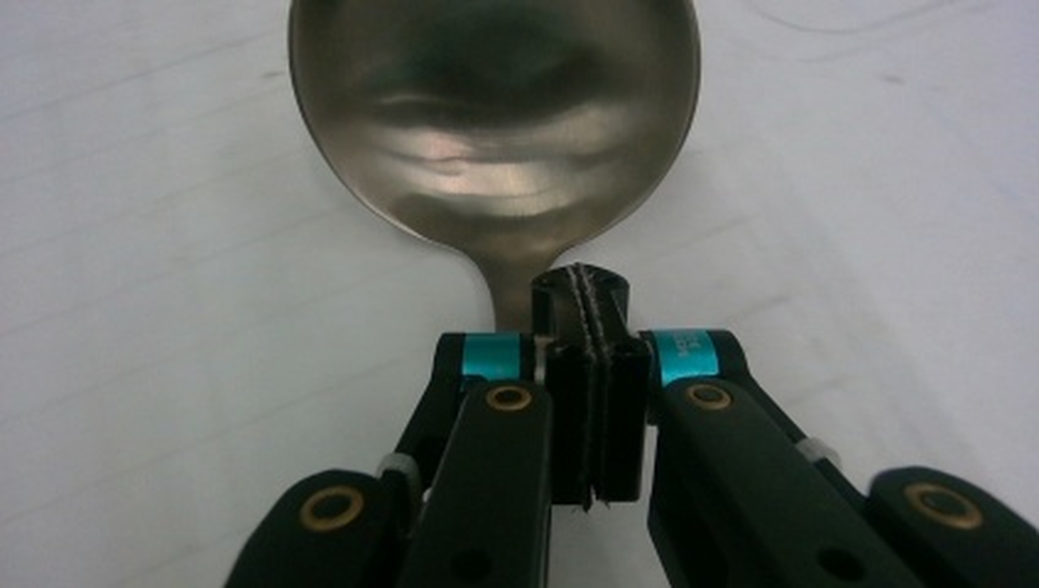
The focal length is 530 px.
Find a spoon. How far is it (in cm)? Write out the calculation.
Pixel: (496, 109)
Opposite edges: (332, 165), (670, 165)
Span in the image = 670 − 332 = 338 px
Actual span ≈ 6.2 cm
Distance = focal length × actual span ÷ span in the image = 530 × 6.2 ÷ 338 = 9.7 cm
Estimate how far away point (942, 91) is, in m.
0.128
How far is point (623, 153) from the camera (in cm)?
10.0
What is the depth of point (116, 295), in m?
0.115
